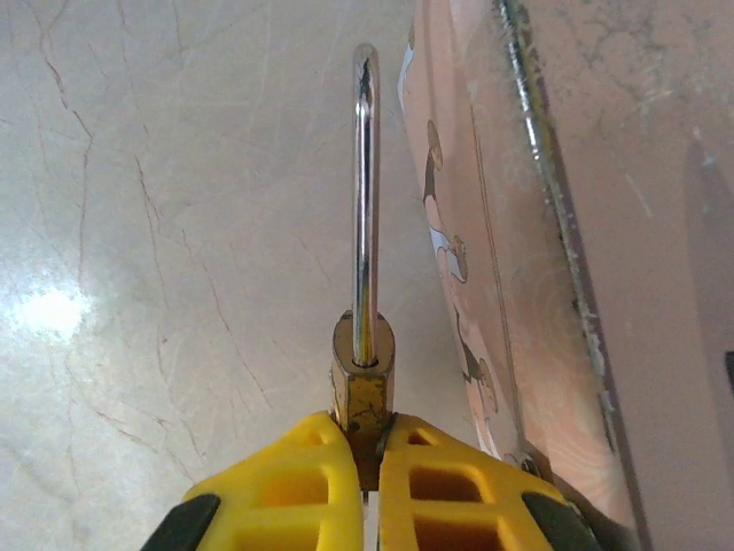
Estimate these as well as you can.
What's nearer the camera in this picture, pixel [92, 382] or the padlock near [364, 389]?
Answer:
The padlock near [364, 389].
